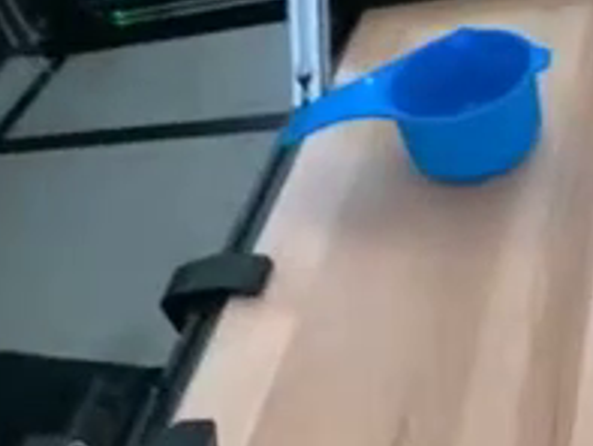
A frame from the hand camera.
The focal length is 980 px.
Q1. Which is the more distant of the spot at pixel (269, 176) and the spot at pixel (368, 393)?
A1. spot at pixel (269, 176)

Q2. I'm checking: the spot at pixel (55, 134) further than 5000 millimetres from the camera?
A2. no

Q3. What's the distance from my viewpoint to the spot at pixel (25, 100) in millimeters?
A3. 2750

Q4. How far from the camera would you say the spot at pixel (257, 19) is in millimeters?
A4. 737

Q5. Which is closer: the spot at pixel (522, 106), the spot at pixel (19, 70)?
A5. spot at pixel (522, 106)

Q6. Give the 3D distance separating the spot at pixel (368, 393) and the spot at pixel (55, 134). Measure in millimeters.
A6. 2207

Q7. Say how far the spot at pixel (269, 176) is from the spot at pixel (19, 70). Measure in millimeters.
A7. 2465

